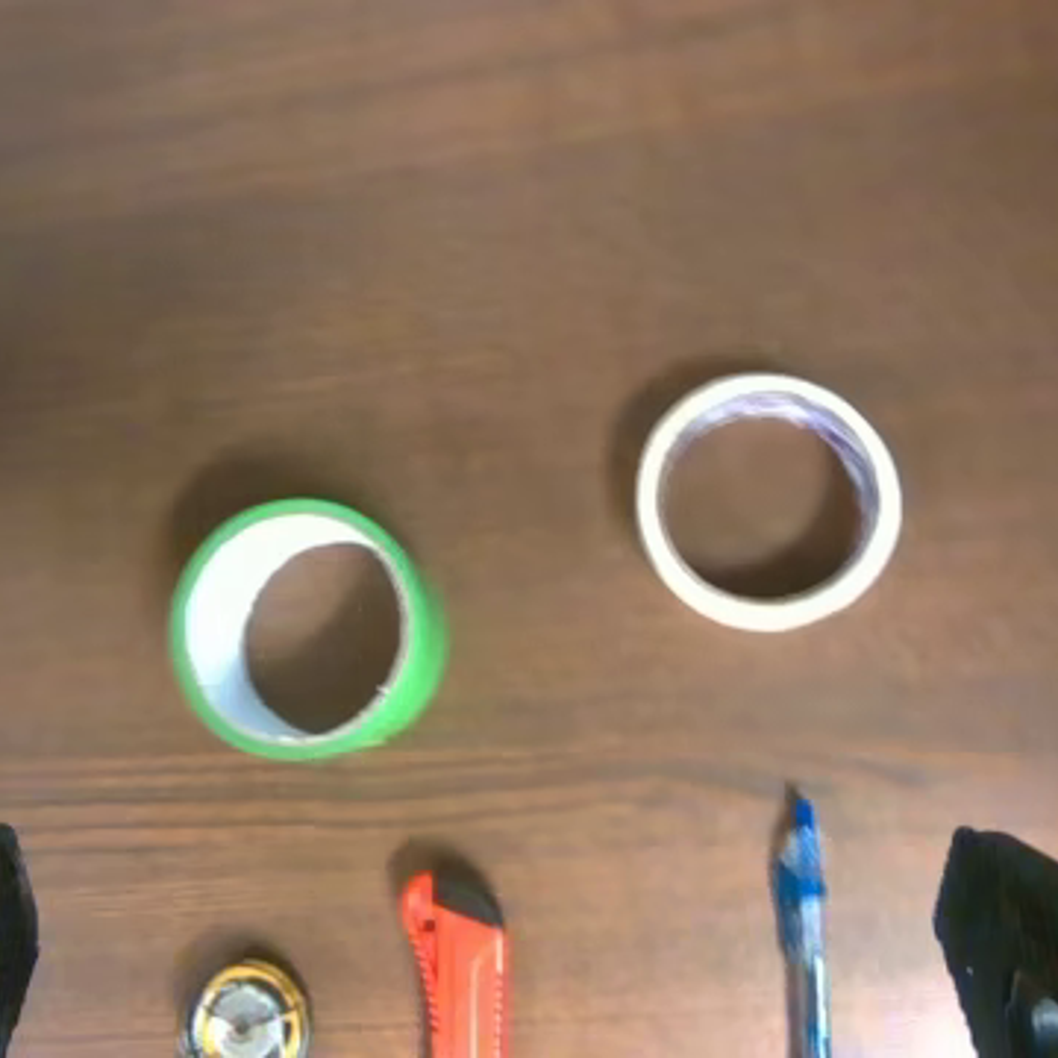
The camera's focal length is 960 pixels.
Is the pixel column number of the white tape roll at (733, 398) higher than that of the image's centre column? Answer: yes
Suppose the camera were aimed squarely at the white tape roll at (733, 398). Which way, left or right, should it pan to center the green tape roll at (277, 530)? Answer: left
